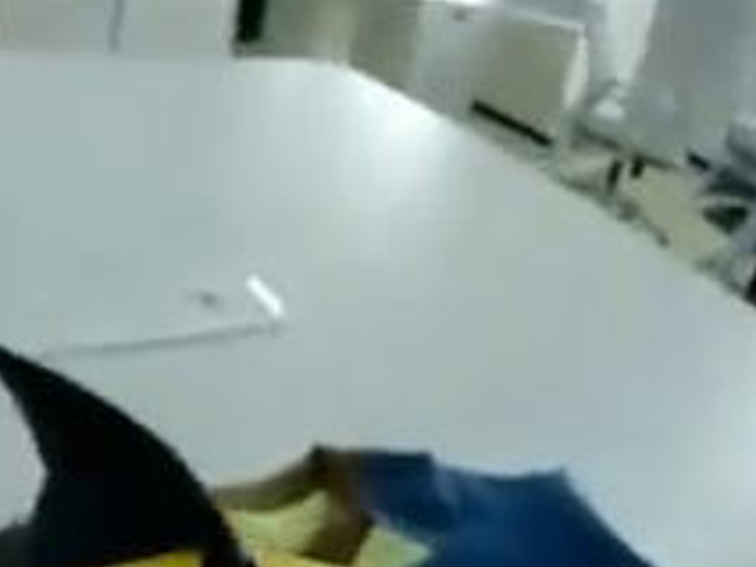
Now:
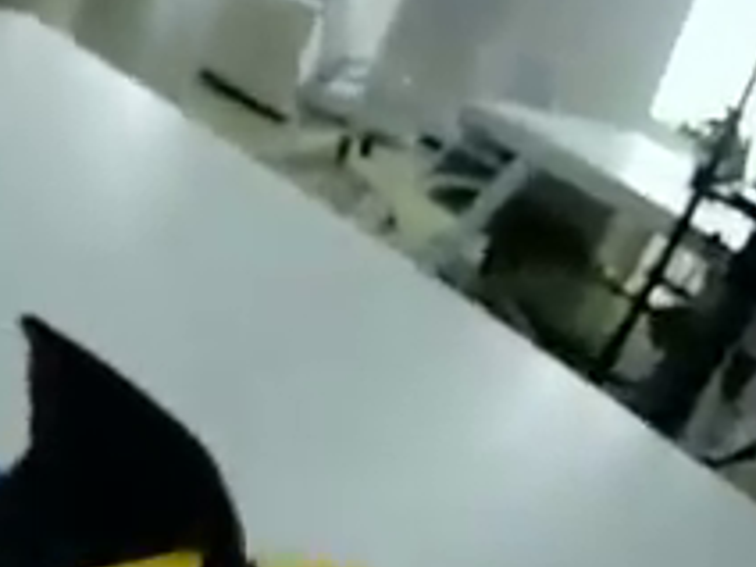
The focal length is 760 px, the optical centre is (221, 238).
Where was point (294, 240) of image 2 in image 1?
[628, 273]
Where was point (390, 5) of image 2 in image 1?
[646, 22]
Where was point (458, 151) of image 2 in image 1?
[727, 170]
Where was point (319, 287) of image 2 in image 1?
[656, 314]
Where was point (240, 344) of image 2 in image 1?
[608, 366]
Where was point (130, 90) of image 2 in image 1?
[455, 136]
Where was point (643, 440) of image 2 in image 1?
out of view
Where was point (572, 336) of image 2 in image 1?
out of view
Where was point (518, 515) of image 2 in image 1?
out of view
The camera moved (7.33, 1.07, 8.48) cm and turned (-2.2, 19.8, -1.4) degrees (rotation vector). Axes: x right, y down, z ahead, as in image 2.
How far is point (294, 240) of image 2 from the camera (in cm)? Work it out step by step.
In image 1: (628, 273)
Lens distortion: too large to triangulate
Depth by eye ≈ 58.0 cm
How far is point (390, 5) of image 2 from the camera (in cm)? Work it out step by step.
In image 1: (646, 22)
Lens distortion: too large to triangulate
Depth by eye ≈ 444.6 cm
